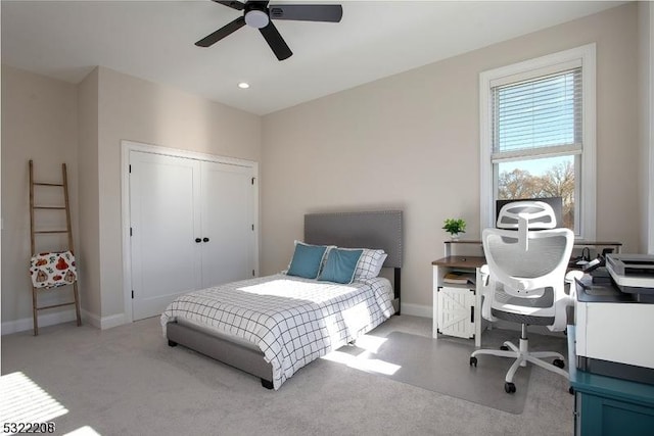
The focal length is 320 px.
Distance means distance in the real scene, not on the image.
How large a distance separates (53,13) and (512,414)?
180 inches

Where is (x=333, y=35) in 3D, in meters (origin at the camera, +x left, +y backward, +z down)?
(-0.06, -3.13, -1.77)

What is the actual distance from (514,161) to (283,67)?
9.12ft

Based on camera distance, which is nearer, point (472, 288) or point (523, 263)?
point (523, 263)

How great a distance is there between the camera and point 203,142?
469 cm

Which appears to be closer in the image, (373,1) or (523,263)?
(523,263)

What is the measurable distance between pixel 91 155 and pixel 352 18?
3255 mm

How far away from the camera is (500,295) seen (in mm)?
2396

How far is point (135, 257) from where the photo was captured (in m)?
3.95

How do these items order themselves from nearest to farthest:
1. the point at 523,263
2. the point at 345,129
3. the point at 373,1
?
the point at 523,263 → the point at 373,1 → the point at 345,129

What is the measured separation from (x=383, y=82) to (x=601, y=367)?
3819 mm

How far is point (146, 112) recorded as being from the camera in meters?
4.05

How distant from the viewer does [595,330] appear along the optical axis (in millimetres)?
1078

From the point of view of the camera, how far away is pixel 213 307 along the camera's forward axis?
2725 millimetres

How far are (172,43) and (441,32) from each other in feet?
8.76

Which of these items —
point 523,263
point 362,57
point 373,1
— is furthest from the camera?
point 362,57

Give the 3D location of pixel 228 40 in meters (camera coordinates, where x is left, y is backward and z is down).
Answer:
(0.98, -3.22, -1.77)

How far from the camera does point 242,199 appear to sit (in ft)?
17.1

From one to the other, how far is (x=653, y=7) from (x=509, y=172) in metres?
1.60

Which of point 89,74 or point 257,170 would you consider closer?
point 89,74

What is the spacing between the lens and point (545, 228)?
2.61m

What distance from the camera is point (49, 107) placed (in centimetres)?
387

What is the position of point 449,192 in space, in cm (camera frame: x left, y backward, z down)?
(-138, -367, -29)
